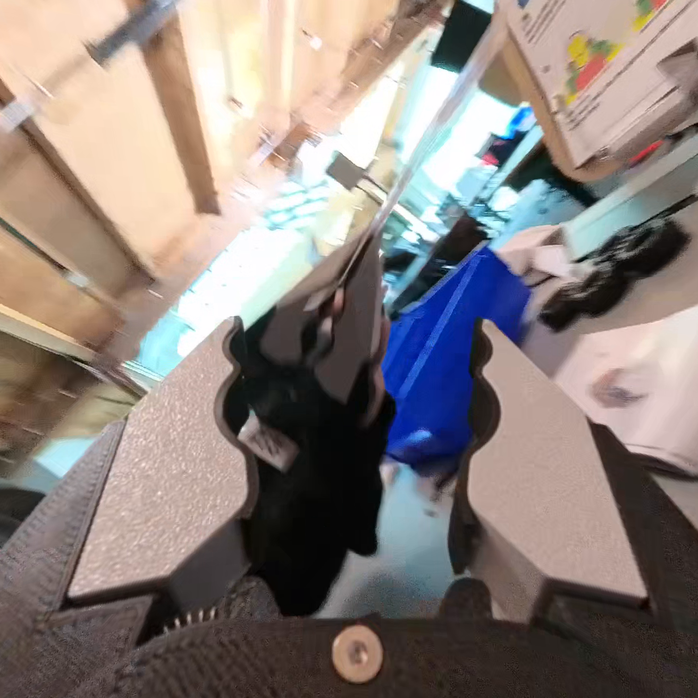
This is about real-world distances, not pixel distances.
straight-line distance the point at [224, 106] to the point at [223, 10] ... 0.99 m
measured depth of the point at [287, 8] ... 4.03 m
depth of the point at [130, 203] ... 4.39 m
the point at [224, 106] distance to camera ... 4.68 m
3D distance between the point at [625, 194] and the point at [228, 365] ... 0.70 m
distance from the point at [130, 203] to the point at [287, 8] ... 2.37 m
